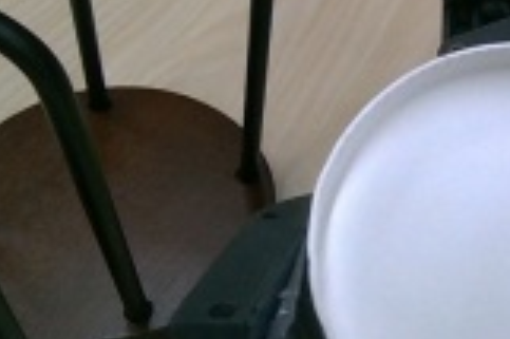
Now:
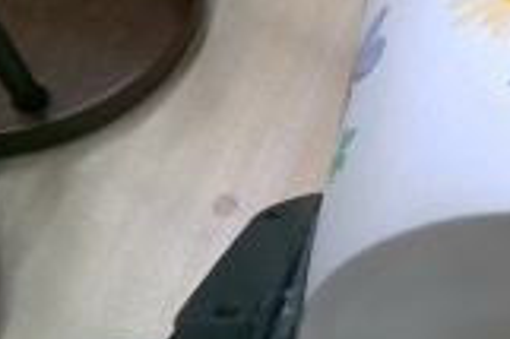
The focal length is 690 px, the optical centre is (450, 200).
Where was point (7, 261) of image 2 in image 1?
out of view
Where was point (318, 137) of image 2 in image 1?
out of view
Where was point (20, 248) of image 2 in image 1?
out of view
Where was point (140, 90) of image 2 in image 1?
hidden
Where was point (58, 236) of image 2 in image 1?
out of view
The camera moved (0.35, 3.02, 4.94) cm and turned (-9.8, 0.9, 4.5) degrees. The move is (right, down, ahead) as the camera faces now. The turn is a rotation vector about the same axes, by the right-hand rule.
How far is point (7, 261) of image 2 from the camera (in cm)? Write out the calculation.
Same point in image 1: out of view, so can't triangulate
Estimated depth: about 16.1 cm
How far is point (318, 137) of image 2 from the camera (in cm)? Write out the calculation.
Same point in image 1: out of view, so can't triangulate
Estimated depth: about 19.3 cm
